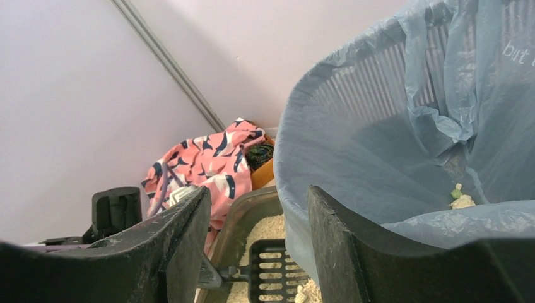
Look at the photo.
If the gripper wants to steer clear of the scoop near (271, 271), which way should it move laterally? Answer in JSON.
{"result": "left"}
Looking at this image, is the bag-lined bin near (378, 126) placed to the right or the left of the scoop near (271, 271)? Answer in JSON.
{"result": "right"}
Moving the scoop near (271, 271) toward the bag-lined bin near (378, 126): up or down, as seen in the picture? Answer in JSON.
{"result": "up"}
